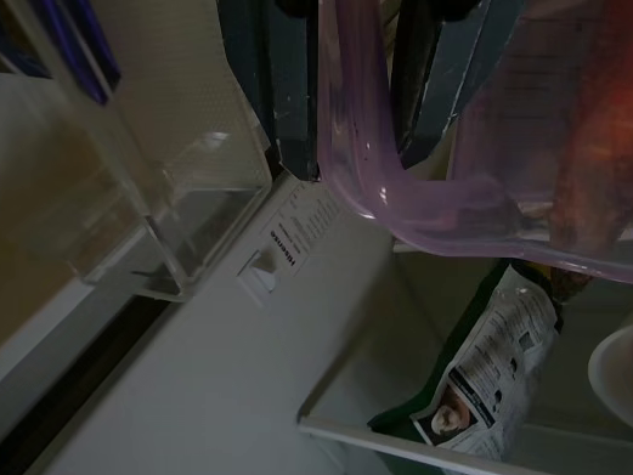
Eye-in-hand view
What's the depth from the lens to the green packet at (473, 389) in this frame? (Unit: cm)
32.3 cm
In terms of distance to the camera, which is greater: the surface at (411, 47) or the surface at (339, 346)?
the surface at (339, 346)
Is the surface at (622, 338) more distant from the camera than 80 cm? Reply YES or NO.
NO
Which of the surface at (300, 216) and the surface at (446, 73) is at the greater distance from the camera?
the surface at (300, 216)
